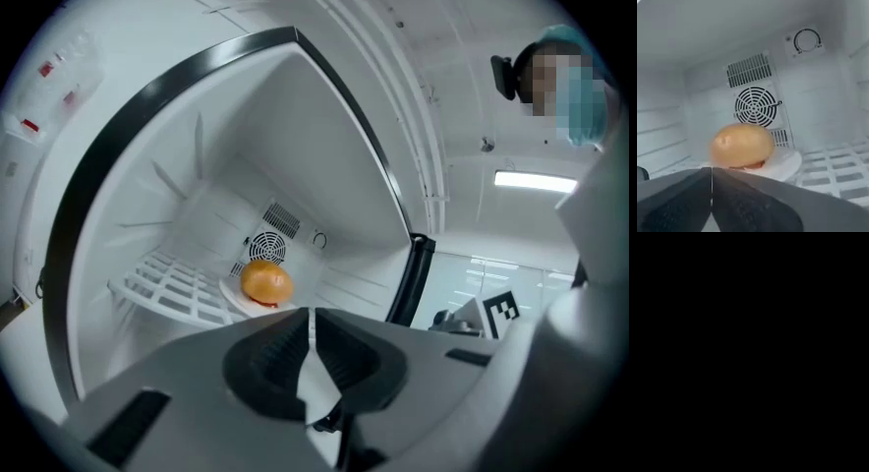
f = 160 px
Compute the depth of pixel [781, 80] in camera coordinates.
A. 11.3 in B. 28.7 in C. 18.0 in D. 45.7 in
A
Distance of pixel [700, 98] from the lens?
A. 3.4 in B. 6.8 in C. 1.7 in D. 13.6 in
D
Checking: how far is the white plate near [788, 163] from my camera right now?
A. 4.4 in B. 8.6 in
B
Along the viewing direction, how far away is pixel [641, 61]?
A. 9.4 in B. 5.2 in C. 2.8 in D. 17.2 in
A
